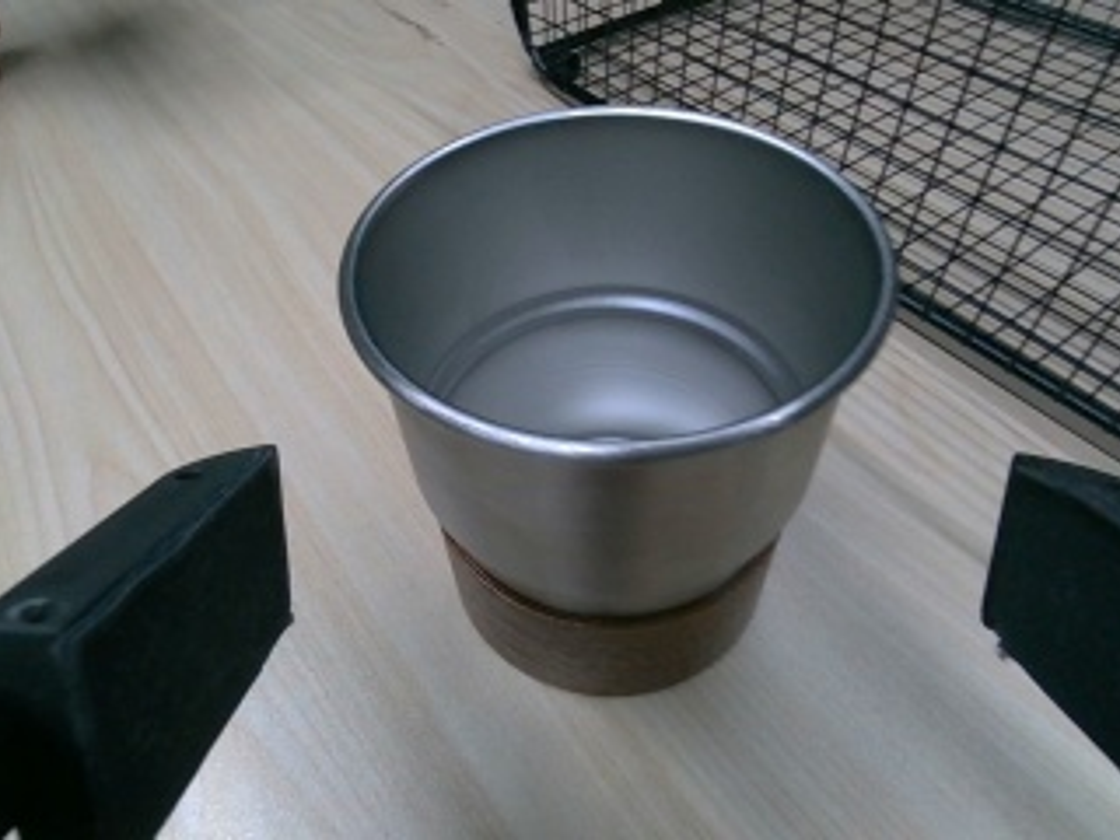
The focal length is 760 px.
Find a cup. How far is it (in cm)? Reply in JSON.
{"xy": [617, 267], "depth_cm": 15.8}
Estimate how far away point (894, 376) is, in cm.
20.5
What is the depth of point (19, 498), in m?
0.19
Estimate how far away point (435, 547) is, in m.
0.17
